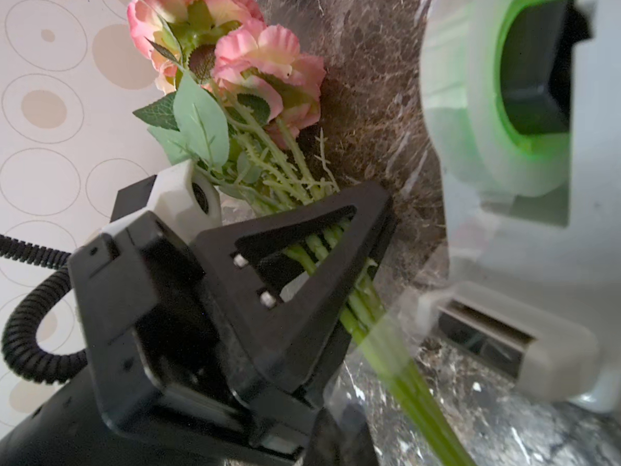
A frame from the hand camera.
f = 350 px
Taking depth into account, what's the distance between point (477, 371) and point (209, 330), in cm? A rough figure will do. approx. 10 cm
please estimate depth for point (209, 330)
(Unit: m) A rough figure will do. approx. 0.11 m
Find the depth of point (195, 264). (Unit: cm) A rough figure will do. approx. 13 cm
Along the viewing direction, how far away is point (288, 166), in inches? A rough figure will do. approx. 7 in
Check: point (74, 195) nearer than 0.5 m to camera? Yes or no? no
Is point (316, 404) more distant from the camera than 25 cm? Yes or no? no
